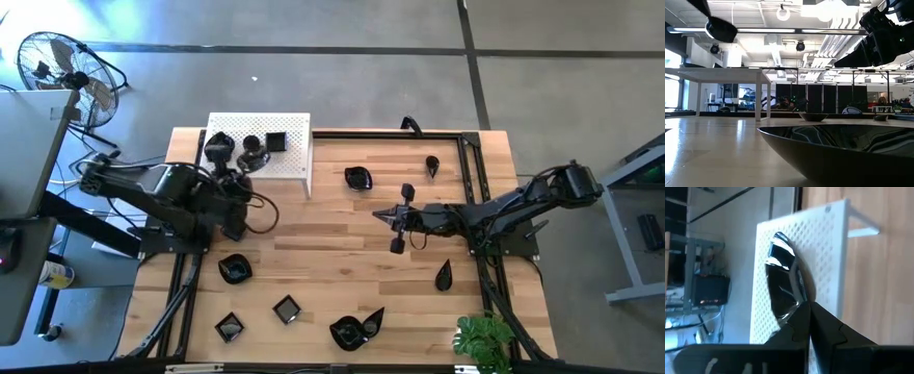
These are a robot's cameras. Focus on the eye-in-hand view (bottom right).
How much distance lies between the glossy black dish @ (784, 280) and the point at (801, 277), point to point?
31 mm.
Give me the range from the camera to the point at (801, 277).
289 mm.
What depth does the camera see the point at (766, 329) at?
361 mm.
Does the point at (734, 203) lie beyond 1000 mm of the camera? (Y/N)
Y.
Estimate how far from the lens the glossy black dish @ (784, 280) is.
298 mm.
